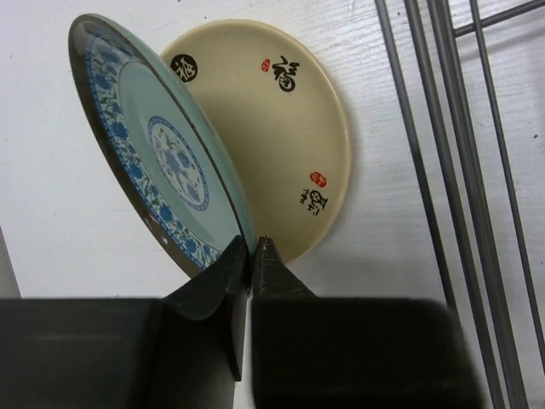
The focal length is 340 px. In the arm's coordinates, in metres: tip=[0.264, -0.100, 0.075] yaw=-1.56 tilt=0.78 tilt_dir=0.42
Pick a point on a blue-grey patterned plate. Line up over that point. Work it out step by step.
Blue-grey patterned plate: pixel (169, 161)
Where the gripper would land: (295, 218)
Offset right in the image ≈ -0.064 m
Offset up in the image ≈ 0.036 m
Image right, in the arm's axes = (cos(yaw), sin(yaw)) = (cos(-1.56), sin(-1.56)) = (0.011, -1.000)
Image up, in the arm's axes = (-sin(yaw), cos(yaw)) = (1.000, 0.011)
Move = offset right × image right + offset up × image up = -0.064 × (0.011, -1.000) + 0.036 × (1.000, 0.011) = (0.035, 0.064) m
Target = tip + move = (0.264, -0.100) + (0.035, 0.064) = (0.299, -0.036) m
Distance to move = √(0.035² + 0.064²) = 0.073 m
Already lined up (within 0.02 m)? 0.073 ≥ 0.02, so no
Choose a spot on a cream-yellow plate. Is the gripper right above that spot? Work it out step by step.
Cream-yellow plate: pixel (269, 100)
Where the gripper would land: (295, 218)
Offset right in the image ≈ -0.017 m
Offset up in the image ≈ 0.071 m
Image right, in the arm's axes = (cos(yaw), sin(yaw)) = (cos(-1.56), sin(-1.56)) = (0.011, -1.000)
Image up, in the arm's axes = (-sin(yaw), cos(yaw)) = (1.000, 0.011)
Move = offset right × image right + offset up × image up = -0.017 × (0.011, -1.000) + 0.071 × (1.000, 0.011) = (0.071, 0.018) m
Target = tip + move = (0.264, -0.100) + (0.071, 0.018) = (0.335, -0.082) m
Distance to move = √(0.071² + 0.018²) = 0.073 m
Lined up (within 0.02 m)? 0.073 ≥ 0.02, so no
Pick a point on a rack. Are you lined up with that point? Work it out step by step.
Rack: pixel (445, 33)
Where the gripper would land: (295, 218)
Offset right in the image ≈ 0.075 m
Offset up in the image ≈ 0.097 m
Image right, in the arm's axes = (cos(yaw), sin(yaw)) = (cos(-1.56), sin(-1.56)) = (0.011, -1.000)
Image up, in the arm's axes = (-sin(yaw), cos(yaw)) = (1.000, 0.011)
Move = offset right × image right + offset up × image up = 0.075 × (0.011, -1.000) + 0.097 × (1.000, 0.011) = (0.098, -0.074) m
Target = tip + move = (0.264, -0.100) + (0.098, -0.074) = (0.362, -0.174) m
Distance to move = √(0.098² + (-0.074)²) = 0.123 m
Lined up (within 0.02 m)? 0.123 ≥ 0.02, so no
